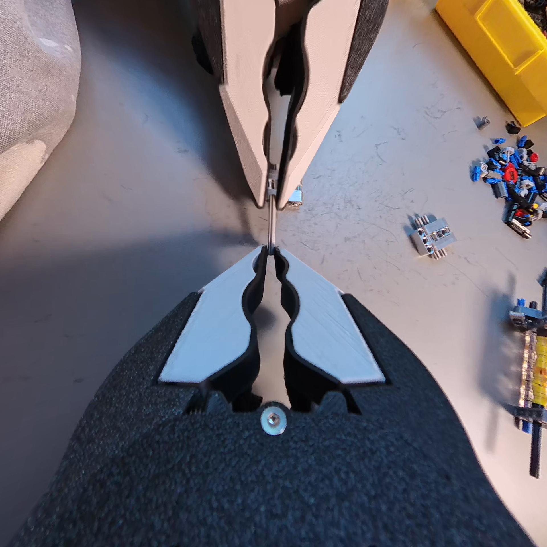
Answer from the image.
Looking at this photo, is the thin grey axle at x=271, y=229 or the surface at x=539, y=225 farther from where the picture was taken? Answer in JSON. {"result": "surface at x=539, y=225"}
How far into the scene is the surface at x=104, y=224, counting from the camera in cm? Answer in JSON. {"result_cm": 14.1}
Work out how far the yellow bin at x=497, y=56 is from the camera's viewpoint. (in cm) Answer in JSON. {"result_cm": 25.6}
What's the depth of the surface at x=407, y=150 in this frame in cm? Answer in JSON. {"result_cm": 22.1}
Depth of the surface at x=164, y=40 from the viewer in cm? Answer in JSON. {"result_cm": 17.9}
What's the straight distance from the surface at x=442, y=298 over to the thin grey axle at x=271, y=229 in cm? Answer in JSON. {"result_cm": 15.8}
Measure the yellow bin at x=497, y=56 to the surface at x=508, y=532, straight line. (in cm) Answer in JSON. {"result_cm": 41.6}
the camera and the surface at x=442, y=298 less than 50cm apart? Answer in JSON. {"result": true}
